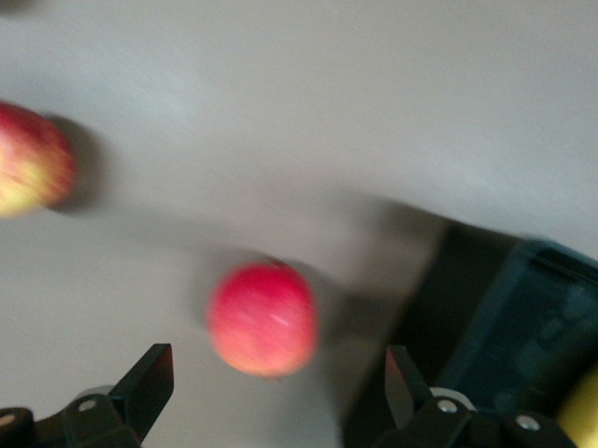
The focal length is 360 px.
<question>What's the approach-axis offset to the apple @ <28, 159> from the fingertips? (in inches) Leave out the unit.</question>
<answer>2.4</answer>
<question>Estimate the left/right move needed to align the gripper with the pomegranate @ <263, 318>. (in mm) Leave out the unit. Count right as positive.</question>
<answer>-15</answer>
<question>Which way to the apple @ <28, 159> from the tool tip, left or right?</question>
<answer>left</answer>
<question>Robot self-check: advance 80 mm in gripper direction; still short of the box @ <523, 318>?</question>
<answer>Yep</answer>
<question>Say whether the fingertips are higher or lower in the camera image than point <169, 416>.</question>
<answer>Higher</answer>
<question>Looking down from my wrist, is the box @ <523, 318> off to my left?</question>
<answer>Nope</answer>
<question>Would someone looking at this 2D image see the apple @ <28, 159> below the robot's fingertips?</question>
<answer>Nope</answer>
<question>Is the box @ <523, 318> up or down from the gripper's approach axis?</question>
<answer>down</answer>
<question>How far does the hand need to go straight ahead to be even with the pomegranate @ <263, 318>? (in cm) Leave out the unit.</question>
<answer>6.7</answer>
